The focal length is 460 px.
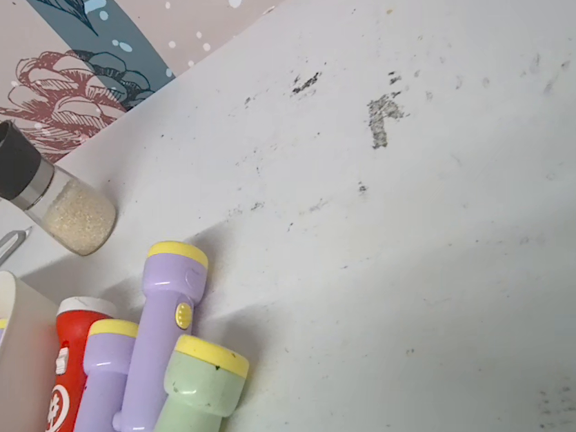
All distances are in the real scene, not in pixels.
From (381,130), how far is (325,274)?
4.15 inches

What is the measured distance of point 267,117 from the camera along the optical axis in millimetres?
410

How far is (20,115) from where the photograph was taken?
60.7 centimetres

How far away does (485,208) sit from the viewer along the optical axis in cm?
26.7

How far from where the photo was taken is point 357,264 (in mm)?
287

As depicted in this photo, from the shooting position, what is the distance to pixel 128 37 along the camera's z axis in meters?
0.55

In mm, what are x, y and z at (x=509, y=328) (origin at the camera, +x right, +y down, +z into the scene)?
(99, 49, 229)

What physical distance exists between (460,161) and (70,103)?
1.692ft

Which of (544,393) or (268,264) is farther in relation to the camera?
(268,264)

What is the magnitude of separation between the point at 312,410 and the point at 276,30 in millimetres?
354

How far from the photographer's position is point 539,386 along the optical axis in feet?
0.69

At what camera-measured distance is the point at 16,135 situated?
14.64 inches

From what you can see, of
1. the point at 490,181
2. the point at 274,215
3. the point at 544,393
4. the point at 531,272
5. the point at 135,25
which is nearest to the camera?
the point at 544,393

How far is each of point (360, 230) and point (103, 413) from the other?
19.6 centimetres

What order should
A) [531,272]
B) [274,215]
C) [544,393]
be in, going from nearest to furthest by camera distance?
[544,393] → [531,272] → [274,215]

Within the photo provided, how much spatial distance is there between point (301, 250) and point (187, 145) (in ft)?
0.65

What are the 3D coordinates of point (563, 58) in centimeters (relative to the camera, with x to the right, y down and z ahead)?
(15.2, -8.2, 29.3)

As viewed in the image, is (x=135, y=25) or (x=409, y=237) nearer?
(x=409, y=237)

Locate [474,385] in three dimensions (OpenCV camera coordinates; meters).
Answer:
(0.082, 0.072, 0.223)

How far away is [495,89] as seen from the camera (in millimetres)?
306

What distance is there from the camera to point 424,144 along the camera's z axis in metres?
0.31

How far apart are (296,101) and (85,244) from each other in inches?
9.31

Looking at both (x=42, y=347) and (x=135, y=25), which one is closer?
(x=42, y=347)
